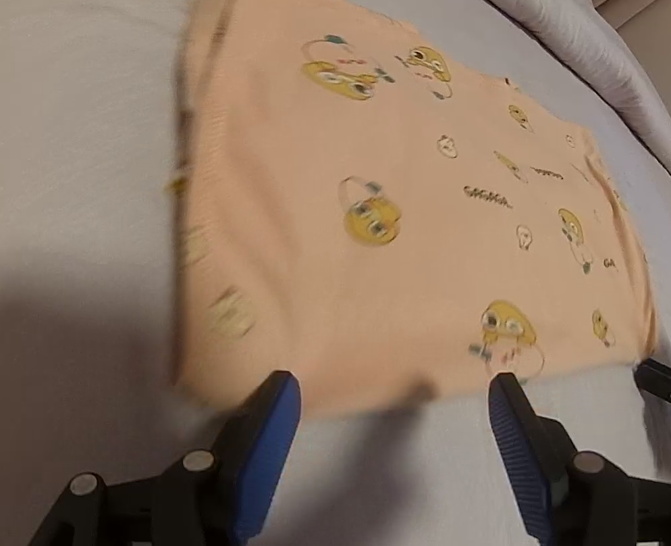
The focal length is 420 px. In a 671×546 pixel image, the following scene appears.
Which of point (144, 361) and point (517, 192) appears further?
point (517, 192)

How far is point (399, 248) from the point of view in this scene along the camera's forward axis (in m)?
0.156

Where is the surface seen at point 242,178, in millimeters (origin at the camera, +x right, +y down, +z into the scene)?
(-31, -31, 132)

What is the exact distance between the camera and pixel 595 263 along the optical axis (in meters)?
0.253

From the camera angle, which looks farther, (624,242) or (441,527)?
(624,242)

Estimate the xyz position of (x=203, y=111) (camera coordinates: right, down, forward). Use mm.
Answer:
(-47, -56, 133)

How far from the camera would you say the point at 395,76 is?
20.6cm

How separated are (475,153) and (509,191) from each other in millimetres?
29

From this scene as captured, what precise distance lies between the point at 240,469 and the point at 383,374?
0.231 ft

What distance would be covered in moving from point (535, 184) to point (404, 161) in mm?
118

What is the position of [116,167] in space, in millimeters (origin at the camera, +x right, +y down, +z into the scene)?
(-72, -34, 120)

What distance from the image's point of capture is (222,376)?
0.110m

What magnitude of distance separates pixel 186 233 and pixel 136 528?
8.3cm

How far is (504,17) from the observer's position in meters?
0.426

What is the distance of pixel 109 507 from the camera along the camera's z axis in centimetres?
6.8

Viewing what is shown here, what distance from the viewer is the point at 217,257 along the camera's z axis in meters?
0.120

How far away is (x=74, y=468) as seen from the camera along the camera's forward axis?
82mm

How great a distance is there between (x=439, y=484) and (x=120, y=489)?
0.105 meters

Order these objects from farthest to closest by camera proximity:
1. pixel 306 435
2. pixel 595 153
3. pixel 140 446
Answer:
pixel 595 153
pixel 306 435
pixel 140 446

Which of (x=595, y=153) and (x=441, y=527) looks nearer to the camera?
(x=441, y=527)

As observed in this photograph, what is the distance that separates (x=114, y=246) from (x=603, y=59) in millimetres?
668

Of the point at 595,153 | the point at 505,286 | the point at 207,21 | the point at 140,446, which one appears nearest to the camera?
the point at 140,446

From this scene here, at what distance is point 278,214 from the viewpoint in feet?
0.441
